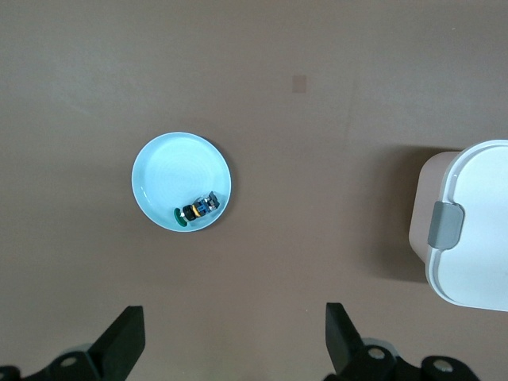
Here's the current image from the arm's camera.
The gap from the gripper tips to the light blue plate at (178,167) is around 0.444 m.
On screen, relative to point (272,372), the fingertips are higher.
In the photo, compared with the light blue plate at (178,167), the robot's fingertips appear lower.
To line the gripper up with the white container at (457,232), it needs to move 0.285 m to the right.
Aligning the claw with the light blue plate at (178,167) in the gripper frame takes 0.135 m to the left and 0.076 m up.
